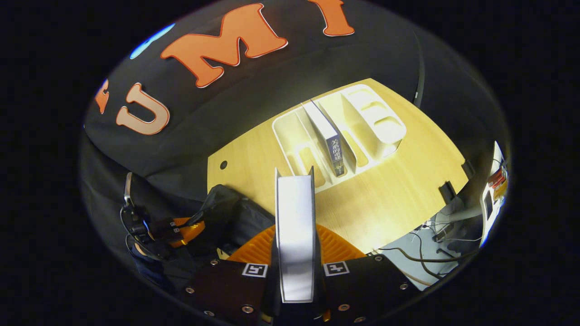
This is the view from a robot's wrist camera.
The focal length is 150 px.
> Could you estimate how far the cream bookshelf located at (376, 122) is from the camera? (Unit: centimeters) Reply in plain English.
Its depth is about 33.3 centimetres.
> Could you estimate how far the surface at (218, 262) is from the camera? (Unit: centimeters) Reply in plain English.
Its depth is about 6.3 centimetres.
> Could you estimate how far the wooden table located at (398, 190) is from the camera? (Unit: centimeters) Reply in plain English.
Its depth is about 34.6 centimetres.
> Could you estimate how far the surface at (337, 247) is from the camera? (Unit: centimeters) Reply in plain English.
Its depth is about 9.1 centimetres.
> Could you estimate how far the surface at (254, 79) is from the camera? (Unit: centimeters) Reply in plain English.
Its depth is about 42.8 centimetres.
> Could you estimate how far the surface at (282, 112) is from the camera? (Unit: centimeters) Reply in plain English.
Its depth is about 66.0 centimetres.
